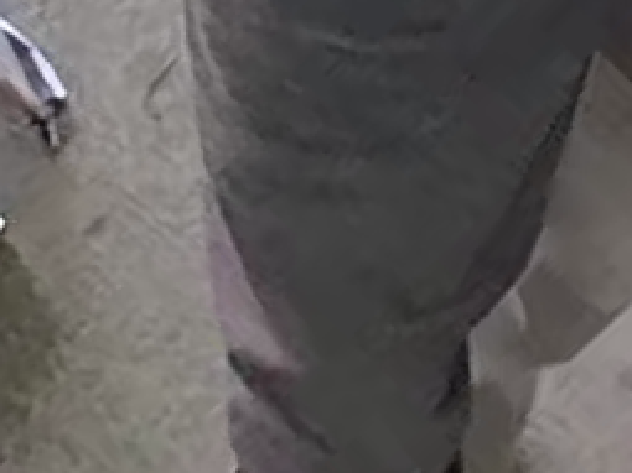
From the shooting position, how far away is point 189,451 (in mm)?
1168

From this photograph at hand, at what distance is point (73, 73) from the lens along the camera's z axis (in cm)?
127.1

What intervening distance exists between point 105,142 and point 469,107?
0.917m

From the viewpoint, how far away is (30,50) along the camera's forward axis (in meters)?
1.274

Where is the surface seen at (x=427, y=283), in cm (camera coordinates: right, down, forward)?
(2.9, 1.2, 39.4)

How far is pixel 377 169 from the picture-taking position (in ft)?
1.198

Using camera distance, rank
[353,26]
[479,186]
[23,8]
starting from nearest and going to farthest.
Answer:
[353,26] < [479,186] < [23,8]

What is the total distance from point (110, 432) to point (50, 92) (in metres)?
0.293

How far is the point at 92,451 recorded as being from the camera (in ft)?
3.823

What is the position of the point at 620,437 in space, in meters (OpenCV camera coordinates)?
(0.238, 0.157, 1.187)

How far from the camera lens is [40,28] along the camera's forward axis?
128.6 centimetres

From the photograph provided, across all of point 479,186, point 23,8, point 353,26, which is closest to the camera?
point 353,26

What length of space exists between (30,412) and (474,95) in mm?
869

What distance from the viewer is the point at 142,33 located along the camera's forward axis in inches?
50.46

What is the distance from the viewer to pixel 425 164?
0.366 m

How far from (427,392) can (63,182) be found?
852 millimetres

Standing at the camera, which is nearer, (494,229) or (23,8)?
(494,229)

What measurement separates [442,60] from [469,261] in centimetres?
6.8

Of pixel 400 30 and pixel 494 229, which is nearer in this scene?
pixel 400 30

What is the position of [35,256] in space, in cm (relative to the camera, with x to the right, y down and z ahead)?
(-22.4, 1.6, 121.1)

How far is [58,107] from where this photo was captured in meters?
1.258

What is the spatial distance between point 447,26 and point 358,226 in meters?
0.056

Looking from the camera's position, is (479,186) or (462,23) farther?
(479,186)
